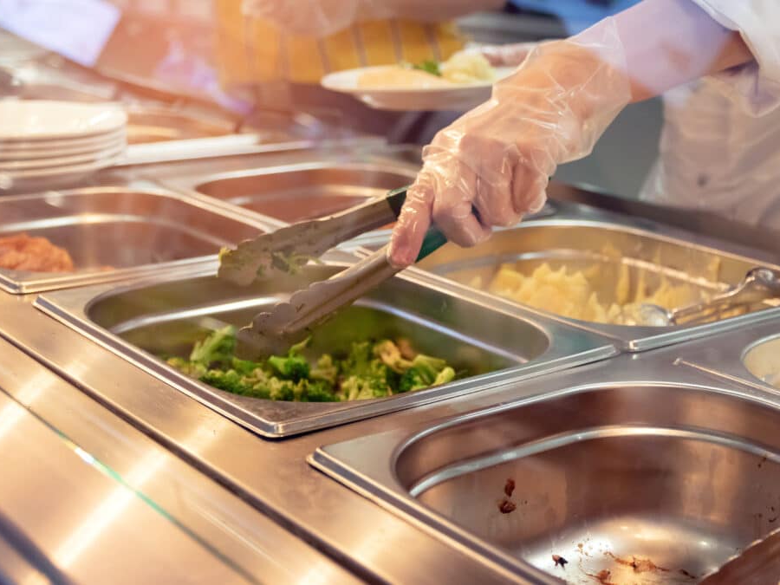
Between the empty serving pan at <305, 187> and the stainless steel serving tray at <373, 317>, the one that comes first in depth is the stainless steel serving tray.
